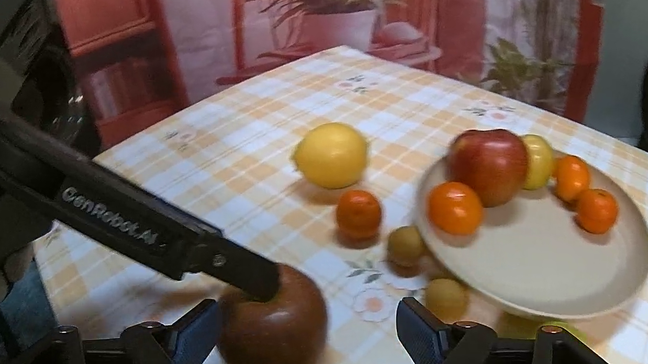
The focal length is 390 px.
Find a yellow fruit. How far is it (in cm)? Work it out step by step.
Position in the image: (331, 156)
Edge pixels: (308, 131), (357, 181)
Apparent size = sqrt((357 - 308)^2 + (181 - 131)^2) = 70 px
Actual size ≈ 5.8 cm
Depth = focal length * actual size / apparent size = 390 * 5.8 / 70 = 32.3 cm
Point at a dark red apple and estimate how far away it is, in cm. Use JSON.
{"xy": [485, 160], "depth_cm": 25.8}
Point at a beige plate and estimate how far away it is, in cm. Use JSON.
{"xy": [529, 257], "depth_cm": 24.8}
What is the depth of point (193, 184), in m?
0.372
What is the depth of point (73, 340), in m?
0.075
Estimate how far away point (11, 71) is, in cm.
13.5
